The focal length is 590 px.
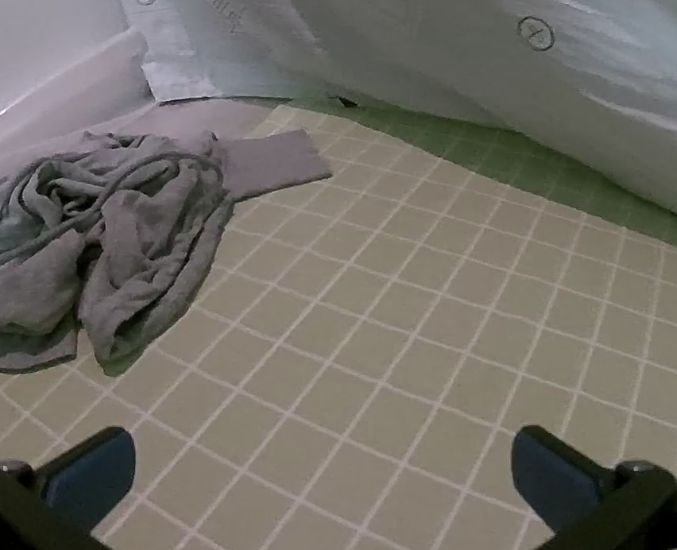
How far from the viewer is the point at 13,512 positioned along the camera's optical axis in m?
0.067

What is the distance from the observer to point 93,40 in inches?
28.26

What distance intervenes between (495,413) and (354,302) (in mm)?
136

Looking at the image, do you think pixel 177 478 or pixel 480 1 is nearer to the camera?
pixel 177 478

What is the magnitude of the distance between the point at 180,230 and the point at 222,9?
1.070 feet

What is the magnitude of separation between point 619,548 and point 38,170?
19.24 inches

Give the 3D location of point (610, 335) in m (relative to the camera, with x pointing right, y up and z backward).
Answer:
(0.197, -0.043, -0.395)

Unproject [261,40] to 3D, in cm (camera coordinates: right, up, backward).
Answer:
(-8.9, 27.3, -64.3)

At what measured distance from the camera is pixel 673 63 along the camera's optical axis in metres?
0.381

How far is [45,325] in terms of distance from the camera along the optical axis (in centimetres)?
39.8

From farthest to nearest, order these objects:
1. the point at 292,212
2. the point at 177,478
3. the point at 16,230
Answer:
the point at 292,212 → the point at 16,230 → the point at 177,478

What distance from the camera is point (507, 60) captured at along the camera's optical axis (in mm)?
467

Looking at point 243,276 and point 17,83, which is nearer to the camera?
point 243,276

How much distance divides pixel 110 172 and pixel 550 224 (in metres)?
0.398

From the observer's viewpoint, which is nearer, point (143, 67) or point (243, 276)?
point (243, 276)

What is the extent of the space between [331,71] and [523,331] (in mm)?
367

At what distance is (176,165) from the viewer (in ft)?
1.608

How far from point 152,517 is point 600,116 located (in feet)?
1.444

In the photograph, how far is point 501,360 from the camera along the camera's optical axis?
38.5 centimetres

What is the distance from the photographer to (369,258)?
0.469 m

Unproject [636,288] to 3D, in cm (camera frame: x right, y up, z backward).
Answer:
(23.6, -0.9, -42.6)

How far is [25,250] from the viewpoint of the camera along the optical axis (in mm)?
417

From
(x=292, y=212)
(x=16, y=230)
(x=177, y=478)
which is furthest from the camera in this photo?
(x=292, y=212)
